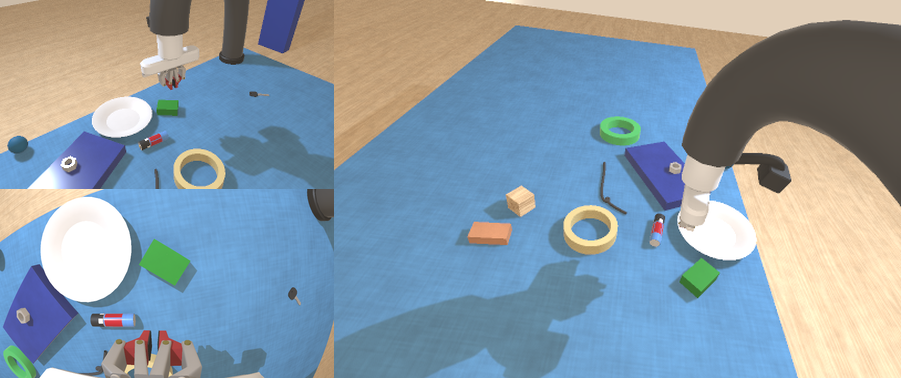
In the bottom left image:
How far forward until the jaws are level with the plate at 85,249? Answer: ~0.109 m
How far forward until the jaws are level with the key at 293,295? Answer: ~0.122 m
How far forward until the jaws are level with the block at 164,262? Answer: ~0.095 m
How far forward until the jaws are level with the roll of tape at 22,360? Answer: ~0.080 m
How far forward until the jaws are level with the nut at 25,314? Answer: ~0.071 m
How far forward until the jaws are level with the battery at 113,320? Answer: ~0.093 m
